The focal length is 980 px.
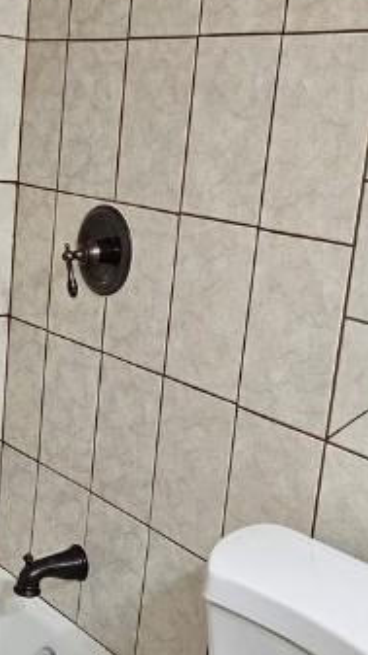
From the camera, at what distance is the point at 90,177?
1813mm

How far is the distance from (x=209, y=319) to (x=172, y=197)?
22cm

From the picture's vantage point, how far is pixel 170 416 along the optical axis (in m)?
1.66

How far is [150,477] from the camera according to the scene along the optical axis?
67.2 inches

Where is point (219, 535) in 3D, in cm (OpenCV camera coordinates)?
(6, 34, 158)

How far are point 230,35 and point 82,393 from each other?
72 cm

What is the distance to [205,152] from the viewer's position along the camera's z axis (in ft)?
5.13

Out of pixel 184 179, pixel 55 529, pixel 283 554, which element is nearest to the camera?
pixel 283 554

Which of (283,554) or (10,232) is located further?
(10,232)

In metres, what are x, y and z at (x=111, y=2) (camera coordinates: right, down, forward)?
(-0.13, -0.57, 1.74)

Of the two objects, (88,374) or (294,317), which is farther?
(88,374)

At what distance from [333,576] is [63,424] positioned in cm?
81

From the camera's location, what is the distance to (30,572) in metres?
1.77

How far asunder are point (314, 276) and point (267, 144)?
8.4 inches

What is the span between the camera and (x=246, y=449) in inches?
59.9

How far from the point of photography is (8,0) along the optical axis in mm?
1932

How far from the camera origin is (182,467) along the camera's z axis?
1639mm

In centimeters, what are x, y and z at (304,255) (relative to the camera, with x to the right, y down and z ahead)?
(17, -10, 142)

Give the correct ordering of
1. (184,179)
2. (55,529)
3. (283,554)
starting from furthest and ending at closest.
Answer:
(55,529) > (184,179) > (283,554)

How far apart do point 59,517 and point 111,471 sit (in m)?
0.22

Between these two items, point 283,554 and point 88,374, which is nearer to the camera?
point 283,554

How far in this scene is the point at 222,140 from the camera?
5.03 feet

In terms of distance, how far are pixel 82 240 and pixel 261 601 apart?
855 mm
